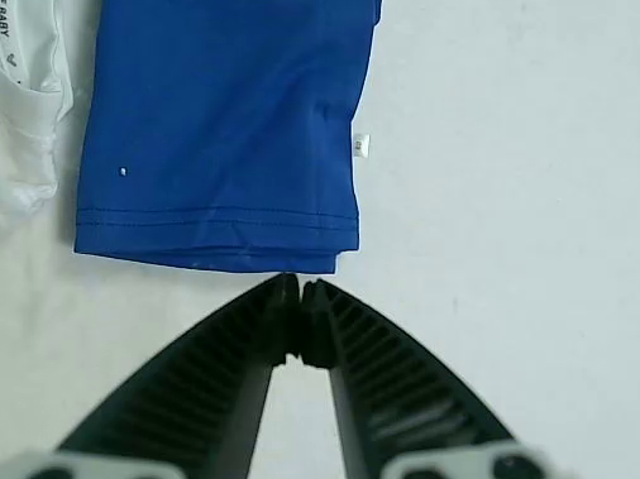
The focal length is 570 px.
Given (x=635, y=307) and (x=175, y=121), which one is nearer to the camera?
(x=175, y=121)

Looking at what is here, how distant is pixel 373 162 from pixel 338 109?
0.153 ft

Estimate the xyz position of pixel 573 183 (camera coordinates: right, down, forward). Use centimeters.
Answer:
(17.5, -3.8, 38.8)

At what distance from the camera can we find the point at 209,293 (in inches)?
11.98

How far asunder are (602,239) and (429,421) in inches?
14.05

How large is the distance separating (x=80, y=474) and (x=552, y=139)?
376mm

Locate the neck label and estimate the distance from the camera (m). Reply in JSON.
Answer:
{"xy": [3, 15], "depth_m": 0.276}

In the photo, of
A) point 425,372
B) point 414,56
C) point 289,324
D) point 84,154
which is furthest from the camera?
point 414,56

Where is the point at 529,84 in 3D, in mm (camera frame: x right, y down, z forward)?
(142, -105, 380)

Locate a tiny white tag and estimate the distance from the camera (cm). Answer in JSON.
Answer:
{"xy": [358, 143], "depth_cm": 33.4}

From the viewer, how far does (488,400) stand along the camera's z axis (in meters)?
0.36

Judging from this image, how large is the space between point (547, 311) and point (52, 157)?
0.31m

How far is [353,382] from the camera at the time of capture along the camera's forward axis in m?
0.10

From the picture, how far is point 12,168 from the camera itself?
0.28 metres

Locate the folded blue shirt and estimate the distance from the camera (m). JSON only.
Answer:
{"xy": [224, 105], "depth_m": 0.289}

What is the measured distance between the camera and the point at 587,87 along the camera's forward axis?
396mm

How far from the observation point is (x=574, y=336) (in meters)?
0.38

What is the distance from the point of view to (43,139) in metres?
0.28

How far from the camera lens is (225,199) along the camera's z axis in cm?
28.4

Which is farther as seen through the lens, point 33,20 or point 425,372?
point 33,20
